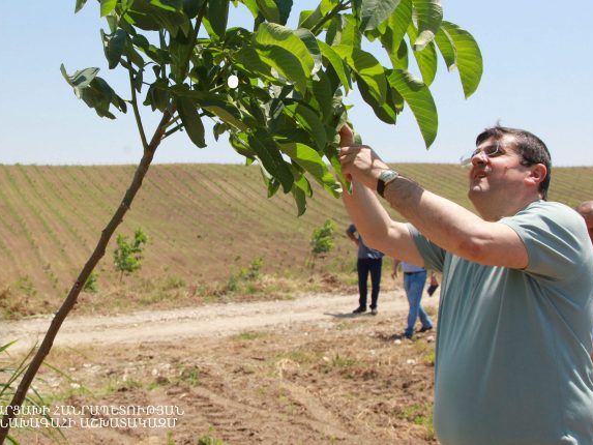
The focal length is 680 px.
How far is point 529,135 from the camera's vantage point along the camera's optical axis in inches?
86.4

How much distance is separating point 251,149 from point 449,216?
57cm

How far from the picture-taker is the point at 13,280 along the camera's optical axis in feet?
69.5

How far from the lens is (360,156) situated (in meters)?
2.15

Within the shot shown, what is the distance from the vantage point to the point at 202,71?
1.73 metres

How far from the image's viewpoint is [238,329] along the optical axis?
10619 millimetres

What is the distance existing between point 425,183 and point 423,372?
3913 centimetres

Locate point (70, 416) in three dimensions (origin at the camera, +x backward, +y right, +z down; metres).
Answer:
(-5.67, -1.86, 1.60)

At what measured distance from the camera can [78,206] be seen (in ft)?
110

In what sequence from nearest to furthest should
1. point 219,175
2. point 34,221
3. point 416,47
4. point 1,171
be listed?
1. point 416,47
2. point 34,221
3. point 1,171
4. point 219,175

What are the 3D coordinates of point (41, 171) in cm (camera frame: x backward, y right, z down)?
(-3863, -1426, -287)

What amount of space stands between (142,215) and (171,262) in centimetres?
760

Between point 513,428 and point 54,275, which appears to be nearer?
point 513,428

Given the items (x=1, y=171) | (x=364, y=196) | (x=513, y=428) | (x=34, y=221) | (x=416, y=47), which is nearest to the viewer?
(x=416, y=47)

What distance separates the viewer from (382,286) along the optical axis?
1554cm

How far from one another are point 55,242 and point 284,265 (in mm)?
9151

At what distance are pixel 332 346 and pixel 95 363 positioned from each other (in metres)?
2.90

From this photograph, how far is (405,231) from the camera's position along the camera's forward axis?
8.40 ft

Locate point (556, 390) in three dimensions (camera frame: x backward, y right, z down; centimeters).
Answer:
(-187, 71, 46)

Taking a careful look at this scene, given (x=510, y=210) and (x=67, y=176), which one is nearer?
(x=510, y=210)

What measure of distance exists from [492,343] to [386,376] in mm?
5410

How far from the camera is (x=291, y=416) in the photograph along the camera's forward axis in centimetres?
588

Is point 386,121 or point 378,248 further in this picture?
point 378,248
